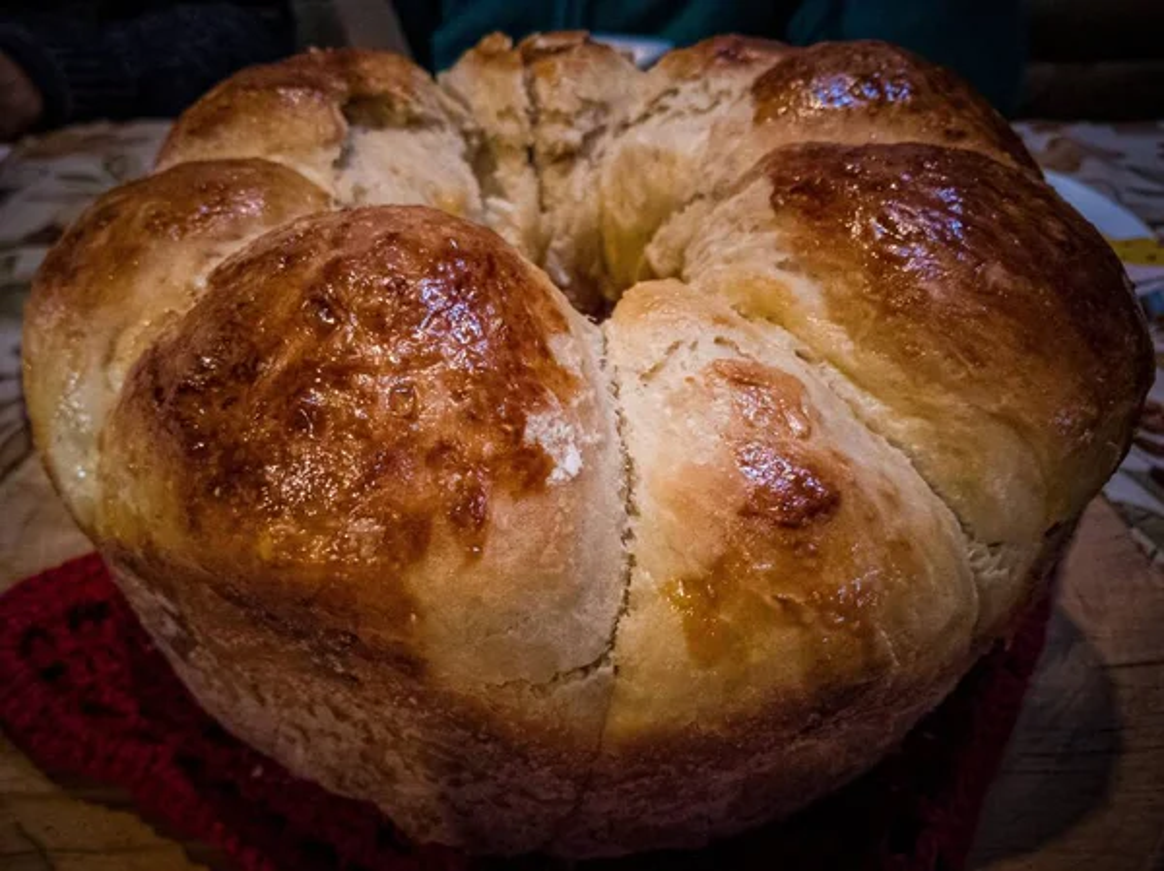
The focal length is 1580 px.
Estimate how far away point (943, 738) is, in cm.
42.8
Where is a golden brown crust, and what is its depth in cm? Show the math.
Location: (569, 460)
Endpoints: (41, 445), (1143, 390)
Span in the image = √((1143 − 41)² + (445 − 390)²) = 1103 px
True span ≈ 26.0 cm
Distance = focal length × true span ÷ span in the image = 1580 × 26.0 ÷ 1103 = 37.2 cm
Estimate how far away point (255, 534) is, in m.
0.342
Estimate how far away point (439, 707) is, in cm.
34.8
